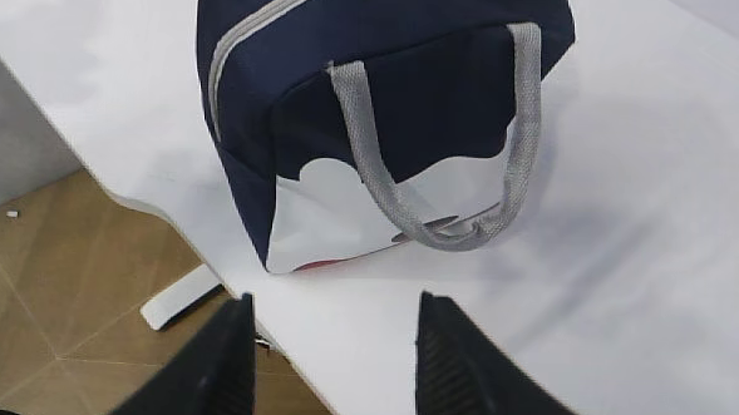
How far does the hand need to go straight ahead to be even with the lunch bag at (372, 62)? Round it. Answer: Roughly 22 centimeters ahead of the tips.
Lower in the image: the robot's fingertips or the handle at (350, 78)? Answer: In the image, the robot's fingertips appear lower than the handle at (350, 78).
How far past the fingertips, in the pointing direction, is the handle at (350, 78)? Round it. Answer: 22 centimeters forward.
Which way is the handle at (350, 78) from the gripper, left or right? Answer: Confirmed: right.
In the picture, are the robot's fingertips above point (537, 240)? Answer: No.
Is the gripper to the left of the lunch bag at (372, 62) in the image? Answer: Yes.
